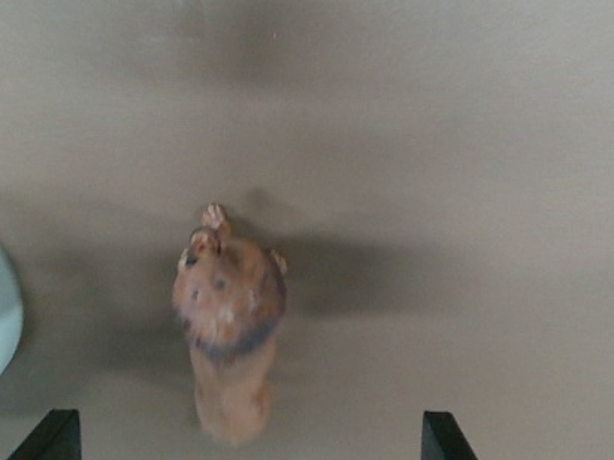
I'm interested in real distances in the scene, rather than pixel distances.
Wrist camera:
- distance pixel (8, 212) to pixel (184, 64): 9 centimetres.
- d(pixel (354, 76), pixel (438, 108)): 3 centimetres.
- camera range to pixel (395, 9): 20 centimetres.
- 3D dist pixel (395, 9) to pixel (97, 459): 24 centimetres.
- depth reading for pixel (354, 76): 21 centimetres.
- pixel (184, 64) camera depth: 20 centimetres.
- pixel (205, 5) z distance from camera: 19 centimetres.
